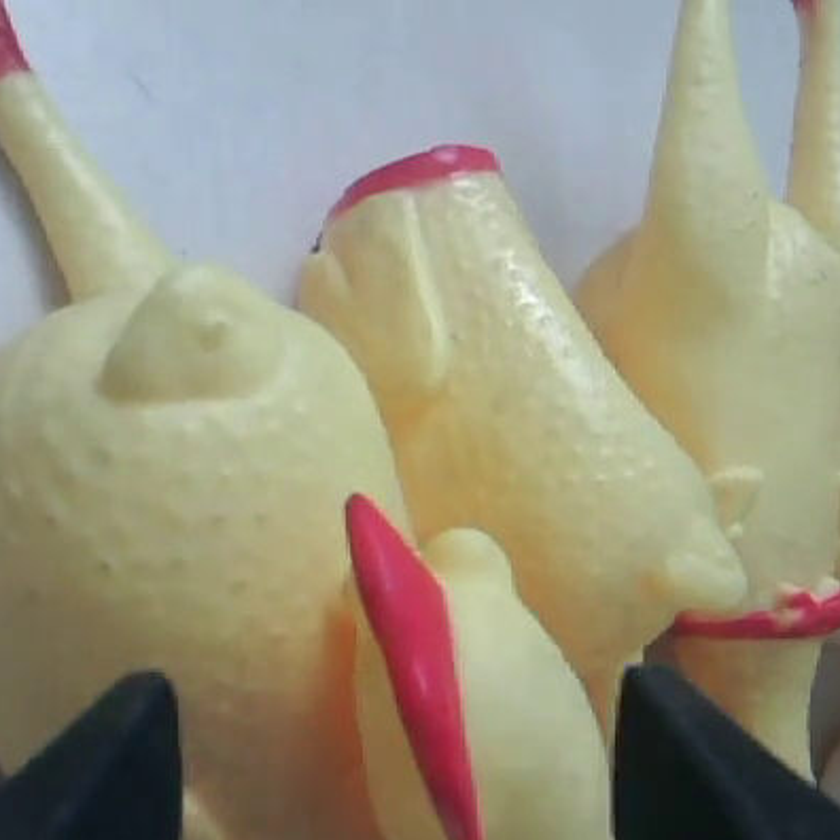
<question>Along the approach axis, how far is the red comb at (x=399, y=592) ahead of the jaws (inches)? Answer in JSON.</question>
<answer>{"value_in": 0.7}</answer>
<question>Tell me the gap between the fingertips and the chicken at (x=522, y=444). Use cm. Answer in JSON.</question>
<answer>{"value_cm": 10.6}</answer>
